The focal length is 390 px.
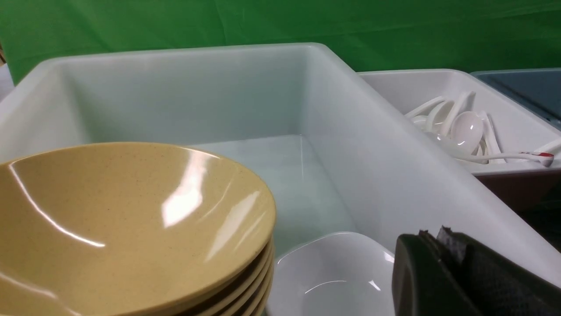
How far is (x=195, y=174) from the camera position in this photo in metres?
0.364

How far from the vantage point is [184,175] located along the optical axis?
0.365 meters

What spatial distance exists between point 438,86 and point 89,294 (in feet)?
1.989

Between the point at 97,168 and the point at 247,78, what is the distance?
12.21 inches

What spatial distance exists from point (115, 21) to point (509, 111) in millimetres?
591

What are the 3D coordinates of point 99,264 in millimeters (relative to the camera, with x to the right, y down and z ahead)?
(-147, 82, 320)

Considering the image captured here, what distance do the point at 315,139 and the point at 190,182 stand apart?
0.969 ft

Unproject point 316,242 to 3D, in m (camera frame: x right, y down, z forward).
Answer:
(0.032, 0.075, 0.373)

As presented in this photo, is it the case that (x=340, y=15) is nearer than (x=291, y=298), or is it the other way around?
(x=291, y=298)

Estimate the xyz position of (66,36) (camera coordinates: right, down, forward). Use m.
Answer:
(-0.333, -0.195, 0.614)

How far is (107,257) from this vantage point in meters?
0.328

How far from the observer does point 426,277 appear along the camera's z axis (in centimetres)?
8.0

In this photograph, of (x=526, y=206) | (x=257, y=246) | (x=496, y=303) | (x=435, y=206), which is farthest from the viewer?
(x=526, y=206)

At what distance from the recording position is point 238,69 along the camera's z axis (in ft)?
1.969

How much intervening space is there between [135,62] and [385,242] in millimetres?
419

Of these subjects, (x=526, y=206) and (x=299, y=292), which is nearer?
(x=299, y=292)

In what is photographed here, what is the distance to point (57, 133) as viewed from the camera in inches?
19.44

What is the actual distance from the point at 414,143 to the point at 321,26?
357mm

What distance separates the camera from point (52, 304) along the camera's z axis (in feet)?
0.917

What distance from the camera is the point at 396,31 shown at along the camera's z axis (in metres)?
0.655

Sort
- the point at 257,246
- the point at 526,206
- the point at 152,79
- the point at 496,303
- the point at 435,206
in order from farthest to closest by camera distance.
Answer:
1. the point at 152,79
2. the point at 526,206
3. the point at 435,206
4. the point at 257,246
5. the point at 496,303

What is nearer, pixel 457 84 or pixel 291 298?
pixel 291 298

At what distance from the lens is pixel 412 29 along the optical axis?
2.148 ft
